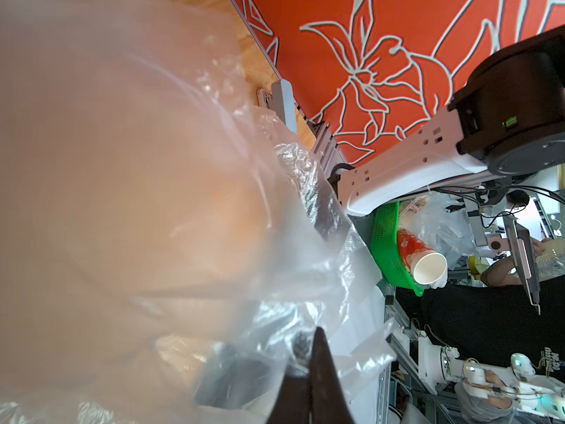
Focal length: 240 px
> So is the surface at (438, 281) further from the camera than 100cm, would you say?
No
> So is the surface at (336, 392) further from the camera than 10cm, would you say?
No
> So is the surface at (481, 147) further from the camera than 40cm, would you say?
No
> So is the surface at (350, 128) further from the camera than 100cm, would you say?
No
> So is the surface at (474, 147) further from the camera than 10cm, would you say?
Yes
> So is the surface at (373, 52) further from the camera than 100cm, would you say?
No
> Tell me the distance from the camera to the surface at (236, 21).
Approx. 48cm
